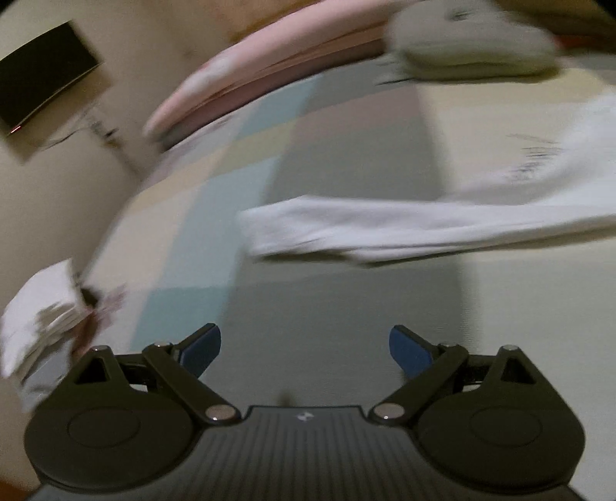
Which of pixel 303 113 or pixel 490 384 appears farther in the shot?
pixel 303 113

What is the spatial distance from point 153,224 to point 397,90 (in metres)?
0.526

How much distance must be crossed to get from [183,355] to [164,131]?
1071 mm

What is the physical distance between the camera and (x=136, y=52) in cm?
128.7

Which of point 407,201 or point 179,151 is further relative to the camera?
point 179,151

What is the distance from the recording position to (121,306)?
15.97 inches

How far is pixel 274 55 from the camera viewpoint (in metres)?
0.617

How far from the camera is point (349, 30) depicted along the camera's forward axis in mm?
515

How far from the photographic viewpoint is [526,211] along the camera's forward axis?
17.2 centimetres

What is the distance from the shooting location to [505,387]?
2.28 inches

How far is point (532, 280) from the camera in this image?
0.155 meters

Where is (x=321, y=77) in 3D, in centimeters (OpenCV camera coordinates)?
(3.9, -44.0, 60.2)

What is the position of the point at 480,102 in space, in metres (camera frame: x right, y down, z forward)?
(0.235, -0.209, 0.291)

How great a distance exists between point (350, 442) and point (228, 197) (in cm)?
41.6

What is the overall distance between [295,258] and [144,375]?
8.07 inches

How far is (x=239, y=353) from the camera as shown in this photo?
9.47 inches

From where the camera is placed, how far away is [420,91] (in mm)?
364

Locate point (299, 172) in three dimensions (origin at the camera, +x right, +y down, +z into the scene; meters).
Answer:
(-0.008, -0.113, 0.368)

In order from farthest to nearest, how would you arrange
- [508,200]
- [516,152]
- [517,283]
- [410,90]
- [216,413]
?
[410,90] → [516,152] → [508,200] → [517,283] → [216,413]

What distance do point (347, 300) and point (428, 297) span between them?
0.210 feet

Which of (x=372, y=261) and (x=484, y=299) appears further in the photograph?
(x=372, y=261)

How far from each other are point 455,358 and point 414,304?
0.115m

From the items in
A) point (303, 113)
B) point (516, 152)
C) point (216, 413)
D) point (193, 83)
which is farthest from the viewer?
point (193, 83)
